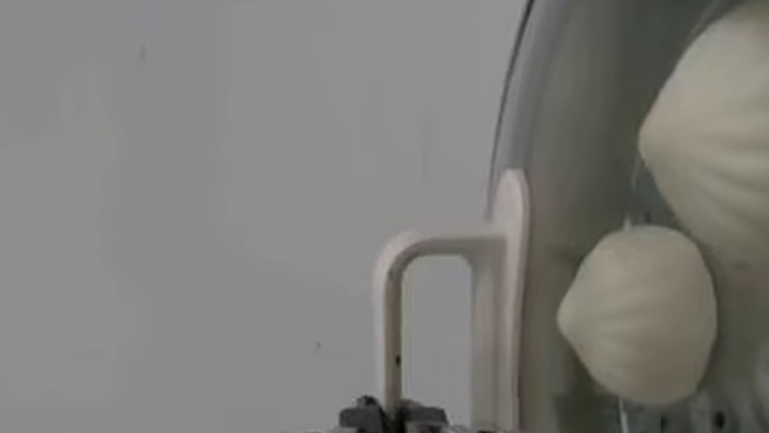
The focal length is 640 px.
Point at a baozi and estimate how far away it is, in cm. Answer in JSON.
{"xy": [636, 312], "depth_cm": 24.8}
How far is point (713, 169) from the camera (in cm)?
16.8
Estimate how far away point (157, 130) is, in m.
0.484
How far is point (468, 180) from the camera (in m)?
0.492
